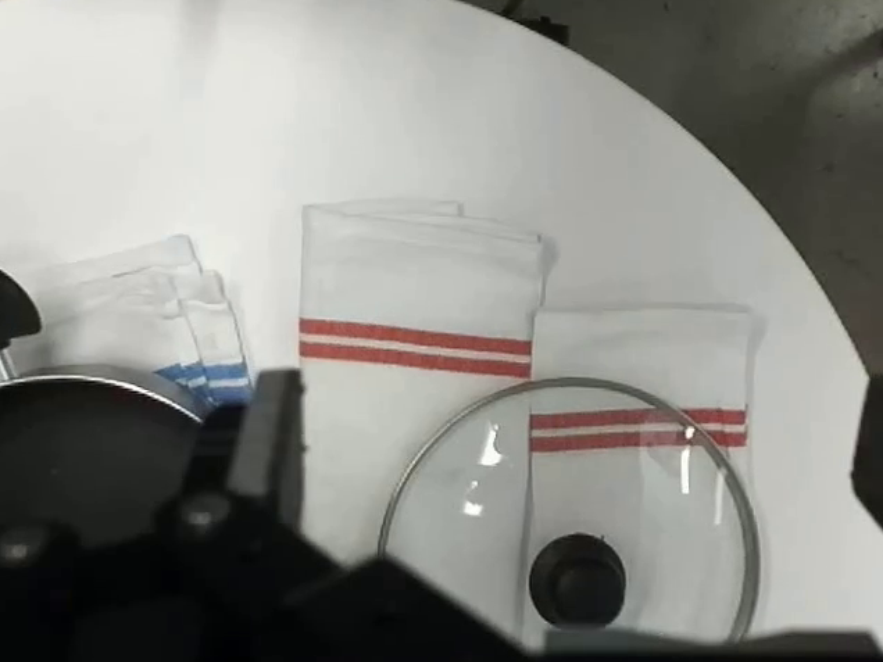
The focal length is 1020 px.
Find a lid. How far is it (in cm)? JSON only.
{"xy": [571, 510], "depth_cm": 66.2}
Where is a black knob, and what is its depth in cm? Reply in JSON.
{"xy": [578, 565], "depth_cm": 63.5}
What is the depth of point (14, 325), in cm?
59.5
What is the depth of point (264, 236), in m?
0.648
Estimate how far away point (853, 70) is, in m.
1.519
